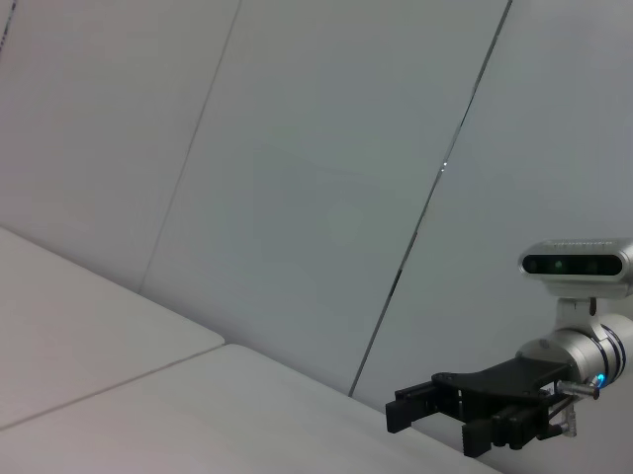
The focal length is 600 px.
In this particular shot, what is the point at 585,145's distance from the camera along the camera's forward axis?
0.74m

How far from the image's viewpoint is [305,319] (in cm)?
86.8

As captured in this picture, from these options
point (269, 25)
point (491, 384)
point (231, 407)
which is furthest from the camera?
point (269, 25)

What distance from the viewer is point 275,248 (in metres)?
0.87

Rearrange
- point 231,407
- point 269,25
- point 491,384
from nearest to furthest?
point 491,384, point 231,407, point 269,25

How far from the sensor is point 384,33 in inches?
31.50

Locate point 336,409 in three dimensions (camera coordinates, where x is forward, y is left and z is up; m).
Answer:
(0.790, -0.035, -0.222)

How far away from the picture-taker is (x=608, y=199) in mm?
738

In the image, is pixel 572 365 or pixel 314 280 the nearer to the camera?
pixel 572 365

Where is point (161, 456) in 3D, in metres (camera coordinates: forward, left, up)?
(0.535, 0.130, -0.191)

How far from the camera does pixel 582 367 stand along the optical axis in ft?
1.64

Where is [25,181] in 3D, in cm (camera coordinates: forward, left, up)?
(97.9, 45.8, 9.5)

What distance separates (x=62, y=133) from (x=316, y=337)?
1.670 ft

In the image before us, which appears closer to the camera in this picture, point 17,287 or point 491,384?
point 491,384

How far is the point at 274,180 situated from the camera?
0.86 metres

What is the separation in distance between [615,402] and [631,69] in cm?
40.7

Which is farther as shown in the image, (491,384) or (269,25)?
(269,25)

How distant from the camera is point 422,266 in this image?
0.81 m

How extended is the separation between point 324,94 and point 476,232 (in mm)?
277

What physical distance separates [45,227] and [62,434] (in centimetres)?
54.6

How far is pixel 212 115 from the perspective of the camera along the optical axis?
34.66 inches

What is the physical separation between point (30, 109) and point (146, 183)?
232 millimetres

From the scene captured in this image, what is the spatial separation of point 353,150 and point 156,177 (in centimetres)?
30.6
